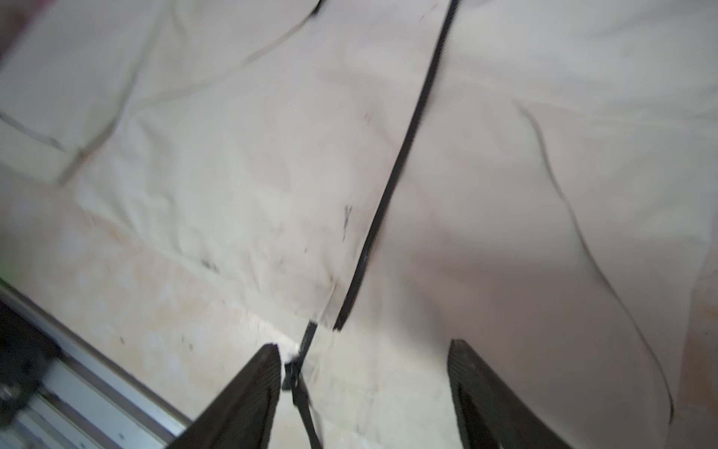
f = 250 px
To get the tool pointing straight at the short black strip located at 300,396, which way do I go and by how much? Roughly is fine. 0.05 m to the left; 0.11 m down
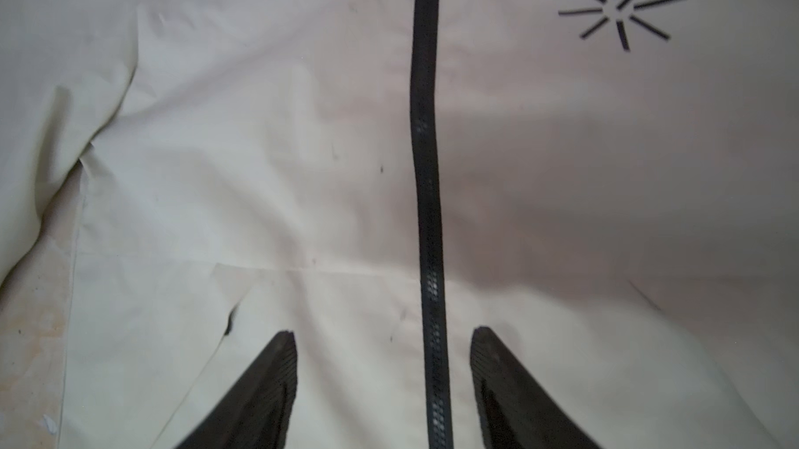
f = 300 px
To get the tool pointing straight at the zipper located at 426,157, which way do I go and by how much? Roughly is fine. 0.03 m to the right; 0.03 m up
